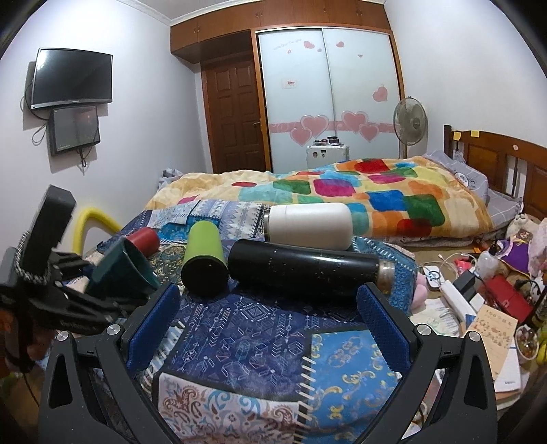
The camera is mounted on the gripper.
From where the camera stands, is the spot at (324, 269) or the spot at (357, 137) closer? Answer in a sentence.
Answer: Between the spot at (357, 137) and the spot at (324, 269), the nearer to the camera turns out to be the spot at (324, 269).
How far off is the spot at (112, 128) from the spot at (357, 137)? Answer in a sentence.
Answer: The actual distance between the spot at (357, 137) and the spot at (112, 128) is close to 2235 millimeters.
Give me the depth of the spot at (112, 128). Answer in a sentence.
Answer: From the viewpoint of this photo, the spot at (112, 128) is 1179 millimeters away.
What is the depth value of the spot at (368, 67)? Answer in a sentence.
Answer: The spot at (368, 67) has a depth from the camera of 1532 millimeters.
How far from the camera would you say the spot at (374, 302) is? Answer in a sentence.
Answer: Relative to the camera, the spot at (374, 302) sits at a depth of 90 millimeters.
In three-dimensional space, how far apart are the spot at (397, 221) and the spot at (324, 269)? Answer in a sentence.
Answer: Measured in 3D, the distance from the spot at (397, 221) to the spot at (324, 269) is 532 millimeters.
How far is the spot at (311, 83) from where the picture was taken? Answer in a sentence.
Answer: From the look of it, the spot at (311, 83) is 1748 millimeters from the camera.
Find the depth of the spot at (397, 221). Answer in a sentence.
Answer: Along the camera's viewing axis, the spot at (397, 221) is 603 millimeters out.
